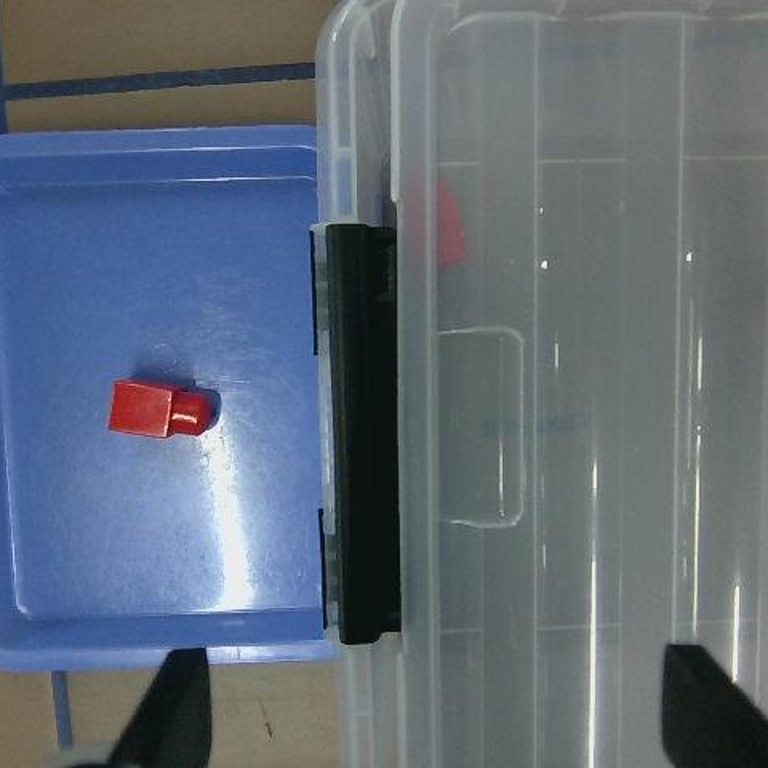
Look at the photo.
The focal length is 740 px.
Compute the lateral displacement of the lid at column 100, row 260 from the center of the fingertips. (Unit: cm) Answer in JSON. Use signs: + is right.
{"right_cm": -19}
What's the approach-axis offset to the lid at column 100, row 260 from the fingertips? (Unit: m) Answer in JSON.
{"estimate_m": 0.33}
